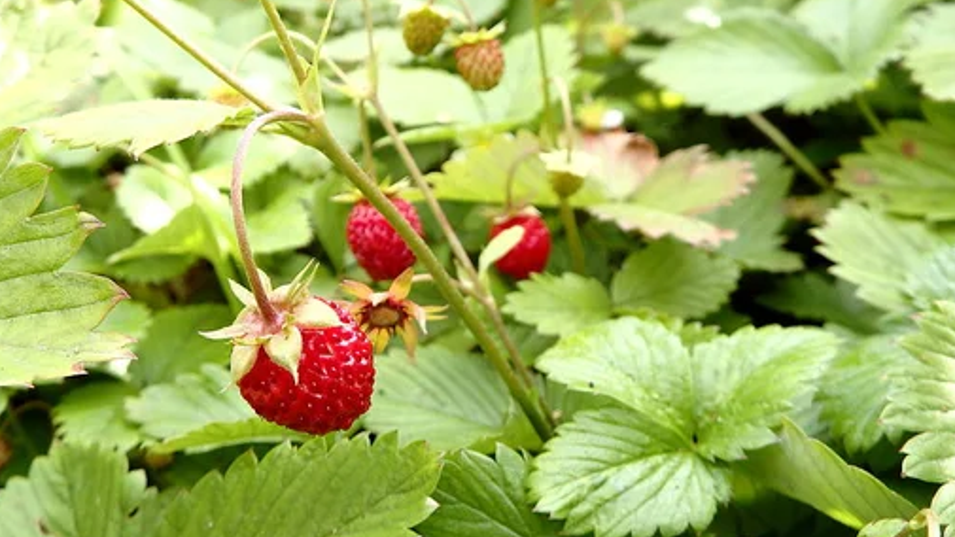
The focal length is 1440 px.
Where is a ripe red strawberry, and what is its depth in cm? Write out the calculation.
Pixel: (316, 381)
Edges: (258, 413), (371, 346)
Size in the image = √((371 − 258)² + (413 − 346)²) = 131 px
Real size ≈ 1.2 cm
Depth = focal length × real size ÷ size in the image = 1440 × 1.2 ÷ 131 = 13.2 cm
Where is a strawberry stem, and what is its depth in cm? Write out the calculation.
Pixel: (243, 216)
Edges: (256, 118), (267, 328)
Size in the image = √((267 − 256)² + (328 − 118)²) = 210 px
Real size ≈ 1.9 cm
Depth = focal length × real size ÷ size in the image = 1440 × 1.9 ÷ 210 = 13.0 cm
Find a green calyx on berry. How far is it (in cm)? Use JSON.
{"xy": [277, 329], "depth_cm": 12.8}
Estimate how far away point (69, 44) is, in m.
0.17
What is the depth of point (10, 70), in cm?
17.0
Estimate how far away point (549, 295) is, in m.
0.18
